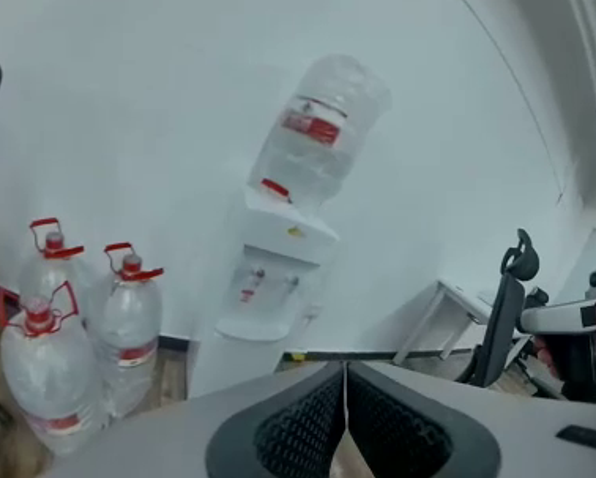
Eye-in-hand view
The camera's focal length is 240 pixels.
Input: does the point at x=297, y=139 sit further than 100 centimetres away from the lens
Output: no
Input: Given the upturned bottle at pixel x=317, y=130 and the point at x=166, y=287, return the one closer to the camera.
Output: The upturned bottle at pixel x=317, y=130, I think.
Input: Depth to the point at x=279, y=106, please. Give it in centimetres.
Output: 75.4 centimetres or so.
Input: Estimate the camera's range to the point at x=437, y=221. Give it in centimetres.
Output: Roughly 116.0 centimetres from the viewpoint.
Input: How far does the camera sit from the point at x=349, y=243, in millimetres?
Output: 1056 millimetres or so.
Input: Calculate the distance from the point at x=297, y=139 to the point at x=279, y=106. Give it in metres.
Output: Roughly 0.239 metres.
